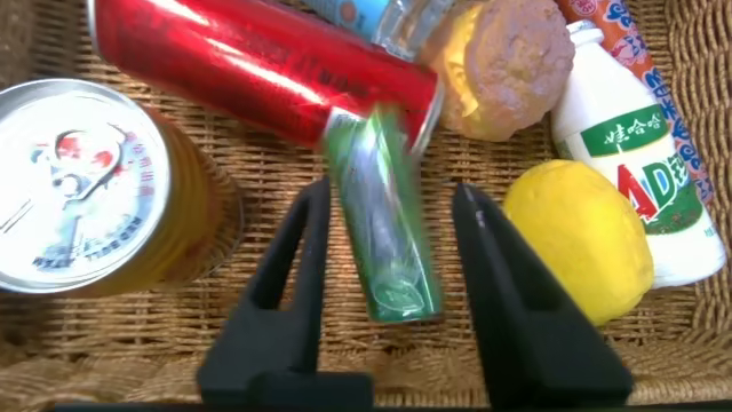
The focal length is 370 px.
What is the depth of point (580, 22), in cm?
19.8
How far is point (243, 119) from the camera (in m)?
0.17
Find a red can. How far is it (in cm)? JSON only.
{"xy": [257, 69], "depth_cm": 15.4}
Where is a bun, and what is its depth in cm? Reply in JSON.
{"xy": [509, 63], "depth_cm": 17.4}
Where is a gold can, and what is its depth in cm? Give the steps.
Location: (97, 189)
Edge pixels: (121, 94), (121, 293)
Apparent size = 293 - 94 = 199 px
Real size ≈ 6.0 cm
Depth = focal length × real size / apparent size = 370 × 6.0 / 199 = 11.2 cm
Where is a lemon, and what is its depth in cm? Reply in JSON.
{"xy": [578, 235], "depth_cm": 15.9}
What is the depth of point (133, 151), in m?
0.11
